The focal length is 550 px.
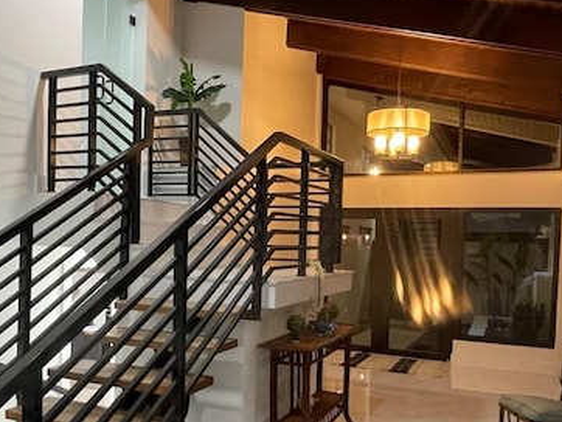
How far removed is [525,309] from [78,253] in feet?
17.1

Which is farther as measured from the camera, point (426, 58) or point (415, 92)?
point (415, 92)

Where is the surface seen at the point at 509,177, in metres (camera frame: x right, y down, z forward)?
(2.81, -0.39, 6.84)

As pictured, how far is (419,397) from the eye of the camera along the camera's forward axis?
5.36m

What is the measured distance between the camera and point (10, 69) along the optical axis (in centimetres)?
420

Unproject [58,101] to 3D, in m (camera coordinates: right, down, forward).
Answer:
(-1.86, -0.90, 4.68)

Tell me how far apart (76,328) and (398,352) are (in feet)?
20.2

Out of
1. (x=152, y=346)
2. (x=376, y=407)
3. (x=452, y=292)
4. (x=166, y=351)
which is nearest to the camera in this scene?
(x=166, y=351)

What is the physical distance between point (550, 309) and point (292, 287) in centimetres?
433

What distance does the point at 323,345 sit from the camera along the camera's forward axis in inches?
143

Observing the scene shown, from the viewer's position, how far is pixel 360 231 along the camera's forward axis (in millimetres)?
7640

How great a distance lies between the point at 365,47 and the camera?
6.58 metres

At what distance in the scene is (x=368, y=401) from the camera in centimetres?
519

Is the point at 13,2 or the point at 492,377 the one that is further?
the point at 492,377

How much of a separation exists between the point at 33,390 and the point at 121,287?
48cm

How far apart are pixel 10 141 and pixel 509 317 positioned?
227 inches

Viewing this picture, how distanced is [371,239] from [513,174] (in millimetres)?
1953

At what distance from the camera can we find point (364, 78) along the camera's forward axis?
7.93m

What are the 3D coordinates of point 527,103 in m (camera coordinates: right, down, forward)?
(2.85, -1.23, 6.56)

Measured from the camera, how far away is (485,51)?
19.4 feet

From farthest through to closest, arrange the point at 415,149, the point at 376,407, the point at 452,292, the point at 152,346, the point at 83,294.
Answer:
the point at 452,292 → the point at 415,149 → the point at 376,407 → the point at 83,294 → the point at 152,346

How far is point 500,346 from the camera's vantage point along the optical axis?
258 inches

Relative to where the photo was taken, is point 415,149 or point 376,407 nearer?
point 376,407
